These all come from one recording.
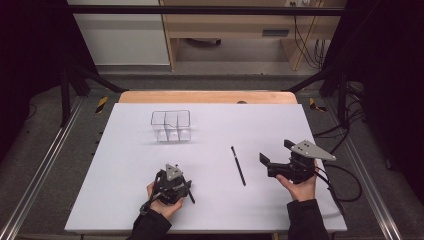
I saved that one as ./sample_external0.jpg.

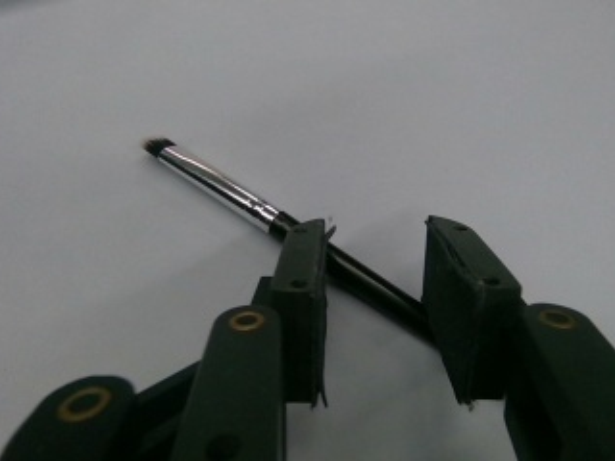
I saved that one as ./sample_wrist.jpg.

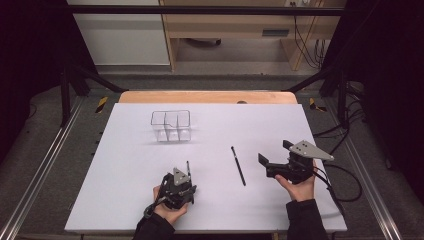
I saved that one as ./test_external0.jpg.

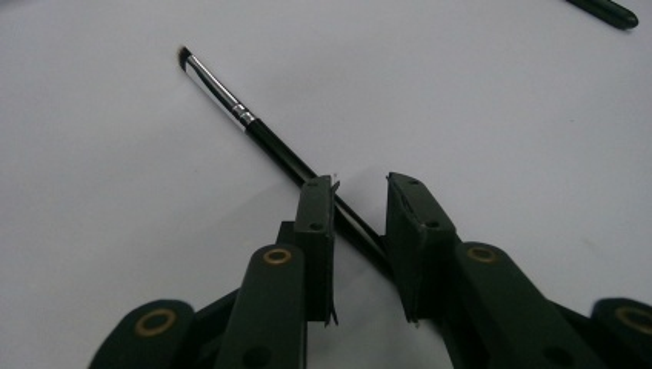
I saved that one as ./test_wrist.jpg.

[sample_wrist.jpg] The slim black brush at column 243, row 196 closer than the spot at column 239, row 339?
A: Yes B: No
B

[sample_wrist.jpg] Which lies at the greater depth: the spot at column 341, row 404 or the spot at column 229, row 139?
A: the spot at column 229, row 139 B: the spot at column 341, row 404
A

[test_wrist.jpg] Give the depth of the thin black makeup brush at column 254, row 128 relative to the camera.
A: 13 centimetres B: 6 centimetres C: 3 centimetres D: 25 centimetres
A

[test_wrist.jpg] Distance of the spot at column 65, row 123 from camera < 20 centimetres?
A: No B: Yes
B

